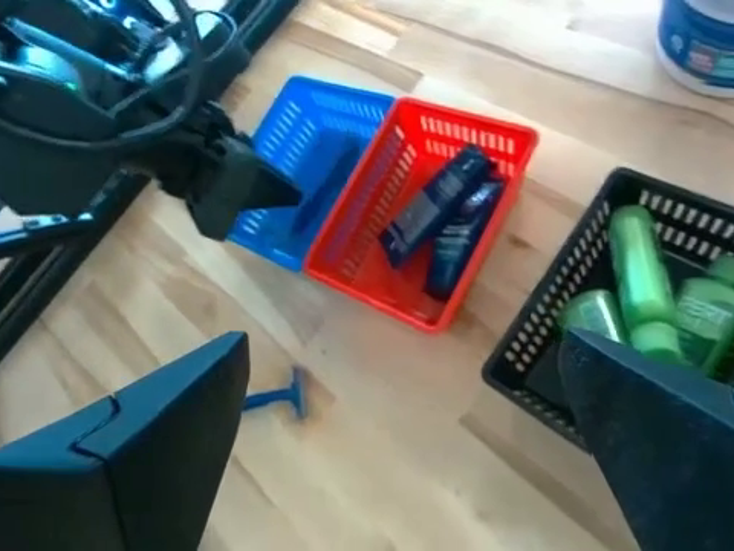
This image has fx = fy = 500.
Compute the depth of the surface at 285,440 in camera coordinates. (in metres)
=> About 0.378 metres
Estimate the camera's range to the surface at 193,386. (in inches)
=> About 3.1 inches
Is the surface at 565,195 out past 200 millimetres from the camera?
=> Yes
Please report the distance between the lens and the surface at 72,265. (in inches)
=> About 20.8 inches
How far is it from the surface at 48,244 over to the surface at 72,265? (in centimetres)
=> About 3.7 centimetres
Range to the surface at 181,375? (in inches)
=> About 3.2 inches
